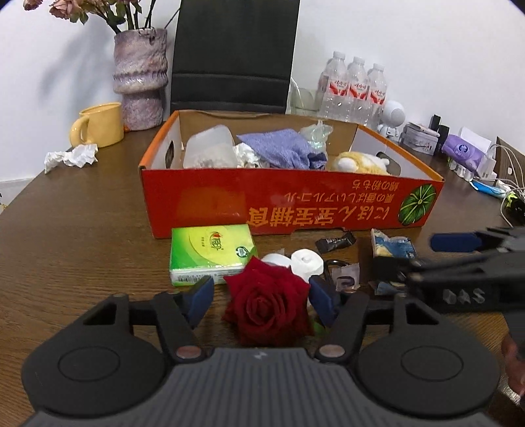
farther item, the flower vase @ column 141, row 62 vs the green tissue pack @ column 216, row 251: The flower vase.
object width the green tissue pack @ column 216, row 251: 6.6 cm.
the orange box @ column 274, row 200 depth estimate: 20.9 cm.
